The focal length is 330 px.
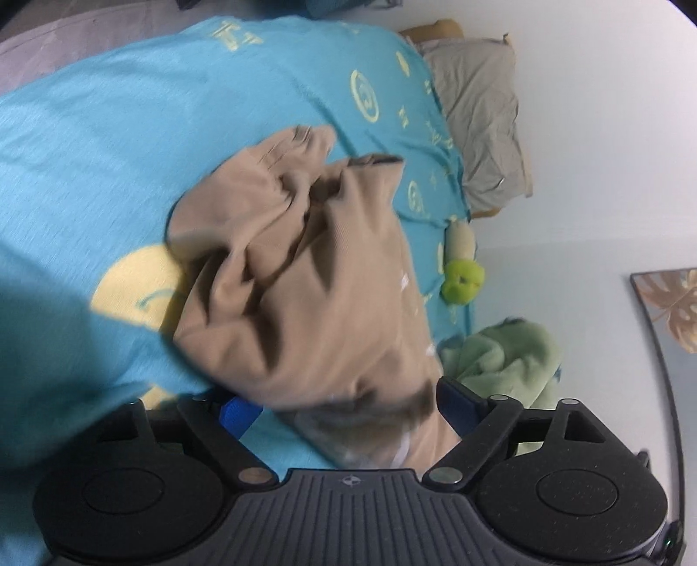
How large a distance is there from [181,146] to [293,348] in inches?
4.32

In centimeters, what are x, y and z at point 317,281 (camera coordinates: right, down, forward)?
(-1.2, -0.8, 11.4)

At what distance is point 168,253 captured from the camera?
119 millimetres

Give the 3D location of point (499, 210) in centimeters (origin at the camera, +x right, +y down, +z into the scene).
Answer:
(61.6, -38.8, 121.2)

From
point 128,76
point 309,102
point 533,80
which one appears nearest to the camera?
point 128,76

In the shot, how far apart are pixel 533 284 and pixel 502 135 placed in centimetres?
65.5

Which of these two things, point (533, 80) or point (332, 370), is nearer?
point (332, 370)

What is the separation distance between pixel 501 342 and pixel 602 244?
1.178m

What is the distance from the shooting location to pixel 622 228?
45.49 inches

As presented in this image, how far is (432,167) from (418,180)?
0.171m

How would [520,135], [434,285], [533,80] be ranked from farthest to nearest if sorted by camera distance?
[520,135] → [533,80] → [434,285]

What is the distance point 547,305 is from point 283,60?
130.6 cm

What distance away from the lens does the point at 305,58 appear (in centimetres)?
23.0

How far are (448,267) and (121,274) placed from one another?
0.653 meters

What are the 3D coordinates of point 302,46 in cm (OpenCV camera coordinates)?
(-4.6, -24.3, 23.3)

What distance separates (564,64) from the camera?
771 millimetres

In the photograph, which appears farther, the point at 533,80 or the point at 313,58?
the point at 533,80

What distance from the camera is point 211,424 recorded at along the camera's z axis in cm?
8.0

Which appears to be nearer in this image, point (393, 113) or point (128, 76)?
point (128, 76)

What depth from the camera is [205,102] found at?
0.447ft

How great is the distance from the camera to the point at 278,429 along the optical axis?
16.0cm

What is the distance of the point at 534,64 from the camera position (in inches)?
32.26

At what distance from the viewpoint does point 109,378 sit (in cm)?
9.1
